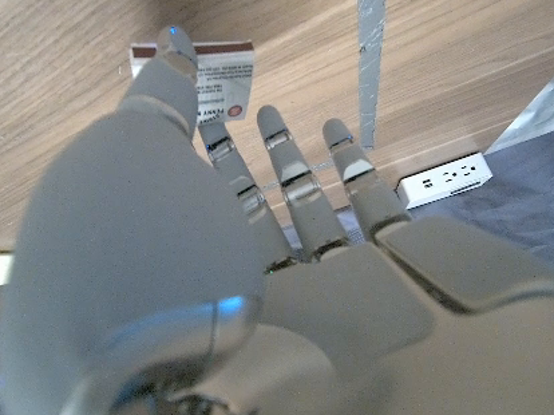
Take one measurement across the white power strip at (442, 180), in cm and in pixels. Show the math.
Physical span ~ 5.7 cm
Opposite edges: (438, 166), (448, 196)
Apparent span = sqrt((448 - 438)**2 + (196 - 166)**2) = 32 px
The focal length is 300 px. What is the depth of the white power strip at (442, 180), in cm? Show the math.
Distance from the camera = focal length * physical span / apparent span = 300 * 5.7 / 32 = 53.4 cm
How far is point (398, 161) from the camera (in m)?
0.484
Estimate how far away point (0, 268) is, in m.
0.443
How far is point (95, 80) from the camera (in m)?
0.201
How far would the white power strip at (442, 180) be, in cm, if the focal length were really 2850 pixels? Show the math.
Distance from the camera = focal length * physical span / apparent span = 2850 * 5.7 / 32 = 507.7 cm
